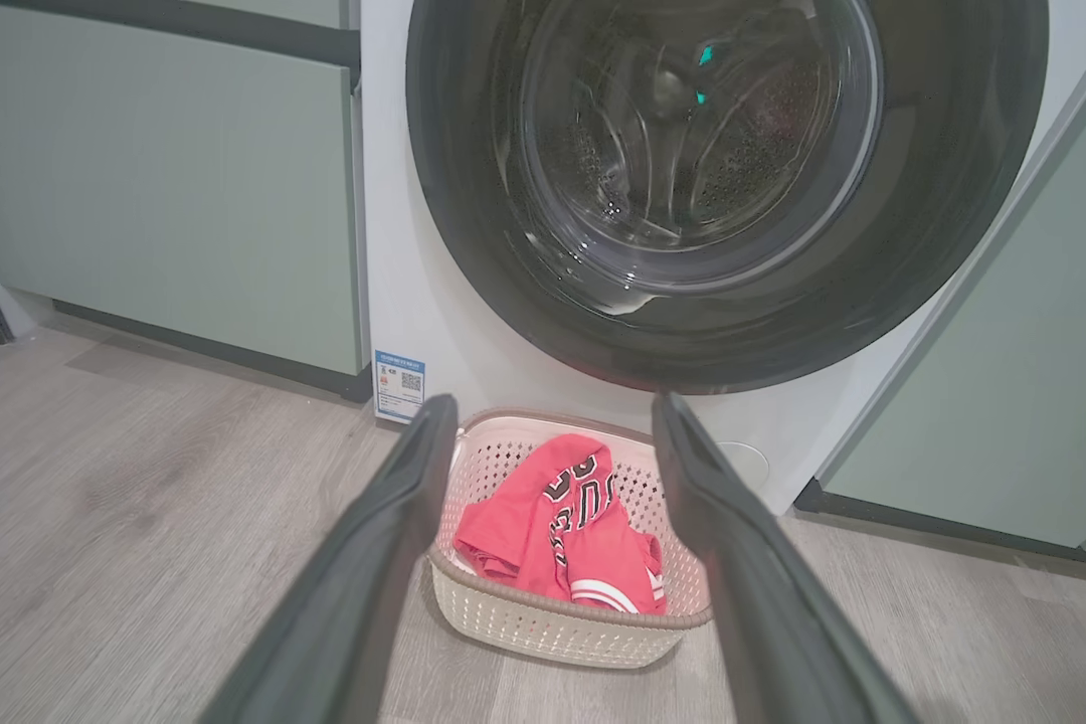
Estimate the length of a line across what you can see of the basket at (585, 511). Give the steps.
Actual size ≈ 25.9 cm
Edge pixels: (553, 659), (604, 425)
Apparent size = √((604 - 553)² + (659 - 425)²) = 239 px
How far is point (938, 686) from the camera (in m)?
0.580
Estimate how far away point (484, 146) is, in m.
0.450
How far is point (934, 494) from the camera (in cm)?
66.4
